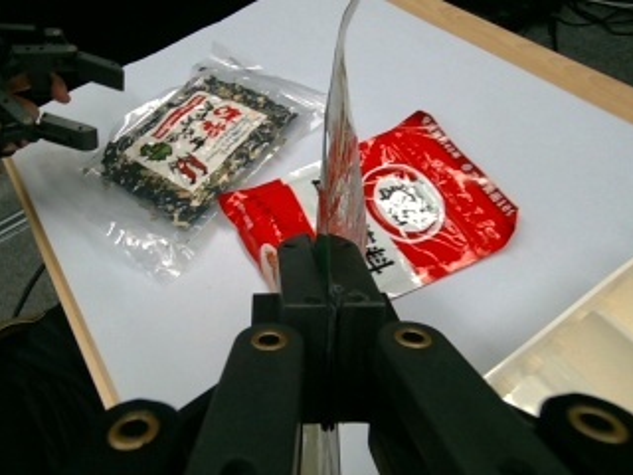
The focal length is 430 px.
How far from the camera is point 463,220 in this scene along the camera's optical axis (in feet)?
1.218

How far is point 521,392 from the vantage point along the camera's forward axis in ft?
0.961

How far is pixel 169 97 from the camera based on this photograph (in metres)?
0.478

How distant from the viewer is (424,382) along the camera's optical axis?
62 mm

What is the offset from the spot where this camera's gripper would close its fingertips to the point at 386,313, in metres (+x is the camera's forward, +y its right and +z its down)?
(-0.027, 0.016, 0.006)

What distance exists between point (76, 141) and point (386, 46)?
1.228 ft

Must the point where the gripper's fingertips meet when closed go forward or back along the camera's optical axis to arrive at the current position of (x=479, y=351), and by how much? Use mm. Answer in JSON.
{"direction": "forward", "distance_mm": 202}

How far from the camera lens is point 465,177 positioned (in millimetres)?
390

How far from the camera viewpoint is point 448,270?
350mm

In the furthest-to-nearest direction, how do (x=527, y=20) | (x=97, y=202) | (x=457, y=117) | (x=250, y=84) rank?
(x=527, y=20), (x=250, y=84), (x=457, y=117), (x=97, y=202)

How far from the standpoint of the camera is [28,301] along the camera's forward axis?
3.661 ft

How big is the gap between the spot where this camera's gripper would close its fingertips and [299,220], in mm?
255

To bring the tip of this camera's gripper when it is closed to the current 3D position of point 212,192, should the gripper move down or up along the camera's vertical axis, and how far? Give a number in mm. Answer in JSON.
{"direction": "up", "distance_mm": 50}

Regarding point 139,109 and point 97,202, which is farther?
point 139,109

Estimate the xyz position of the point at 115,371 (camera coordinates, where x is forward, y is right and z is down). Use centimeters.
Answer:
(31.7, -15.5, 10.3)

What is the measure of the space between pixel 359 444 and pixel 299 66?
41.2cm

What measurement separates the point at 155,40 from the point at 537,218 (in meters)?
0.737

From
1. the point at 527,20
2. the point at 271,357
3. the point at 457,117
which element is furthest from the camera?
the point at 527,20

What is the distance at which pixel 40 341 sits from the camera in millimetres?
417

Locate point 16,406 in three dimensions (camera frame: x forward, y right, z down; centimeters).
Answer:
(33.6, -25.2, 14.3)

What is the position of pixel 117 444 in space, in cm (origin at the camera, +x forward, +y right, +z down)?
(5.1, -2.5, 2.6)

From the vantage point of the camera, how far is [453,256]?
0.356 m

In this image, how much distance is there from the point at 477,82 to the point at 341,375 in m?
0.469

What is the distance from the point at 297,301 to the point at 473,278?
0.295 m

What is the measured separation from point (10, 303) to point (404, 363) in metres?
1.361

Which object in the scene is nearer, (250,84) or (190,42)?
(250,84)

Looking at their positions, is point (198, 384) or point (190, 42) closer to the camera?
point (198, 384)
